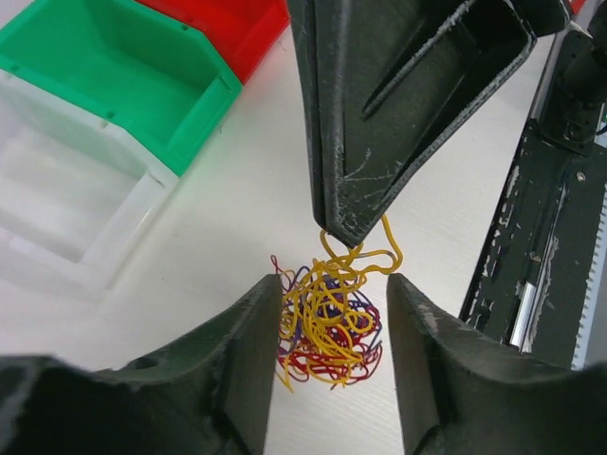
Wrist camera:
Operator: What depth does the camera see pixel <265, 190> at? I need it in meters.
Robot: 0.424 metres
Operator: Looking at this photo, what's the depth of pixel <481, 125>? I need it in meters.
Robot: 0.477 metres
Operator: Tell me the distance from the camera to pixel <333, 115>. I need it in meters.
Robot: 0.108 metres
Operator: Pixel <50, 74> from pixel <333, 115>, distance? I need it in meters.
Robot: 0.424 metres
